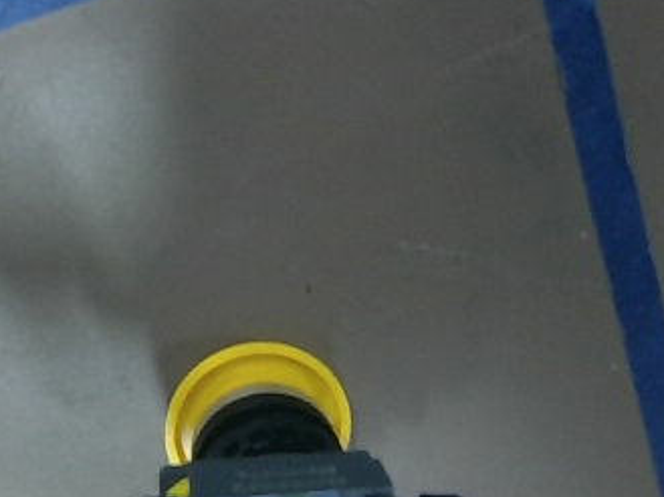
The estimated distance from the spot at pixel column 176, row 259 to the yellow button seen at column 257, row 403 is 3.3 cm.
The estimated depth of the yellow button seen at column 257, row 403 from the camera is 18.5 cm.
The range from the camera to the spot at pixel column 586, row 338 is 20.7 cm.
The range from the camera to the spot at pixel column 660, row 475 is 21.9 cm.
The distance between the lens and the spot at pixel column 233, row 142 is 18.5 cm.
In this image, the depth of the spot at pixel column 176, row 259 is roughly 19.0 cm.
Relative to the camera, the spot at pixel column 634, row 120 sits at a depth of 19.5 cm.
